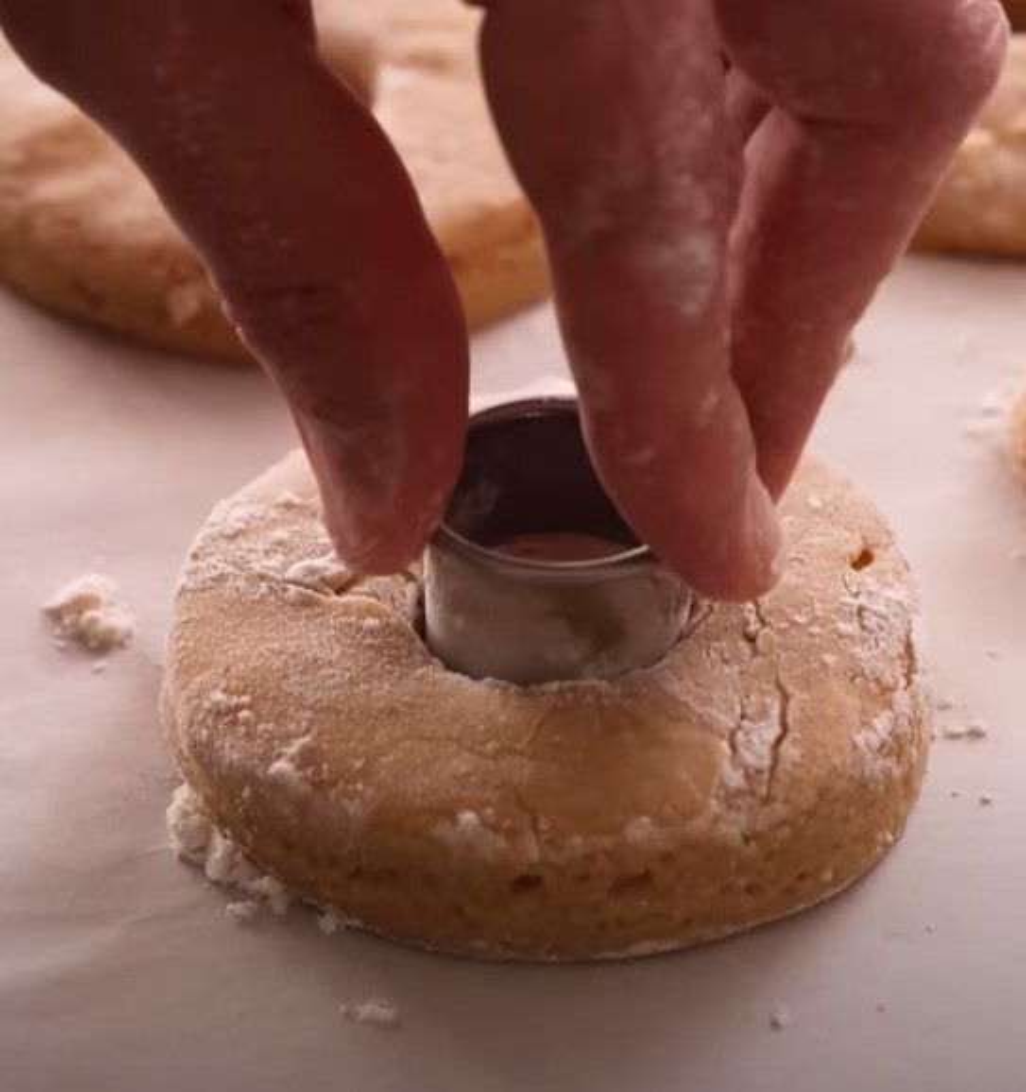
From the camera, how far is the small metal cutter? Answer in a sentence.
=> The small metal cutter sits about 0.287 m away.
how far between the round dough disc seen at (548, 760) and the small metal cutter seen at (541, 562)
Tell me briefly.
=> Roughly 0.022 m.
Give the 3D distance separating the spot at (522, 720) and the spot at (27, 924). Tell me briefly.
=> ~0.055 m
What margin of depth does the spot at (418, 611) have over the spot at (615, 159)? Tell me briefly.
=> Around 0.071 m, I think.
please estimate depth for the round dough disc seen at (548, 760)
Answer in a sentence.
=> It's about 0.276 m away.
